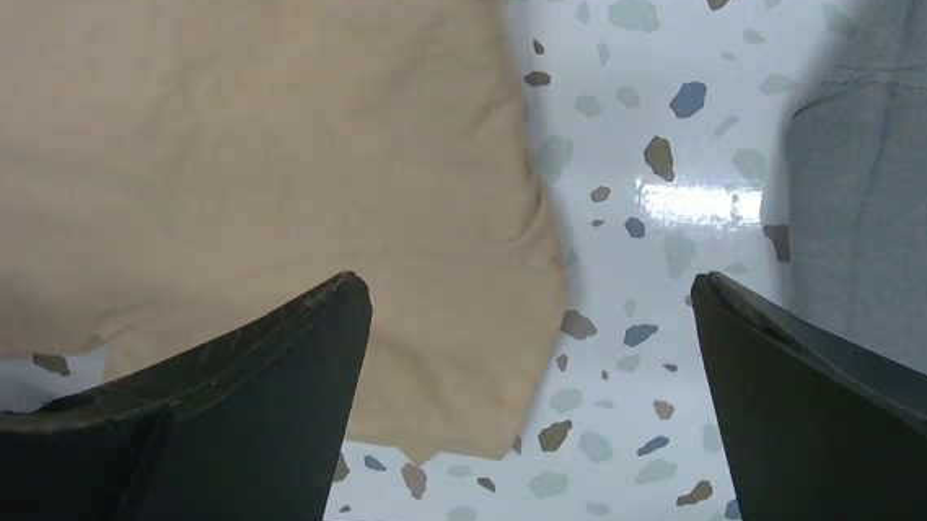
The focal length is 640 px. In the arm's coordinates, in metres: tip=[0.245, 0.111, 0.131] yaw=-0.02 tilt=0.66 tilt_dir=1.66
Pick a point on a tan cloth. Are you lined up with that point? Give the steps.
Tan cloth: at (263, 93)
Going straight down, the gripper lands at: (557, 189)
Error right in the image ≈ -0.122 m
Error up in the image ≈ 0.041 m
Image right, in the arm's axes = (cos(yaw), sin(yaw)) = (cos(-0.02), sin(-0.02)) = (1.000, -0.020)
Image up, in the arm's axes = (-sin(yaw), cos(yaw)) = (0.020, 1.000)
Move = error right × image right + error up × image up = -0.122 × (1.000, -0.020) + 0.041 × (0.020, 1.000) = (-0.121, 0.043) m
New position = tip + move = (0.245, 0.111) + (-0.121, 0.043) = (0.124, 0.154) m
Length of the move = √((-0.121)² + 0.043²) = 0.128 m
Lined up (within 0.02 m)? 0.128 ≥ 0.02, so no
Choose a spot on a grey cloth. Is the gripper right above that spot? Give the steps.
Grey cloth: at (914, 150)
Going straight down, the gripper lands at: (557, 189)
Error right in the image ≈ 0.129 m
Error up in the image ≈ 0.022 m
Image right, in the arm's axes = (cos(yaw), sin(yaw)) = (cos(-0.02), sin(-0.02)) = (1.000, -0.020)
Image up, in the arm's axes = (-sin(yaw), cos(yaw)) = (0.020, 1.000)
Move = error right × image right + error up × image up = 0.129 × (1.000, -0.020) + 0.022 × (0.020, 1.000) = (0.129, 0.019) m
New position = tip + move = (0.245, 0.111) + (0.129, 0.019) = (0.374, 0.130) m
Length of the move = √(0.129² + 0.019²) = 0.130 m
Lined up (within 0.02 m)? 0.130 ≥ 0.02, so no
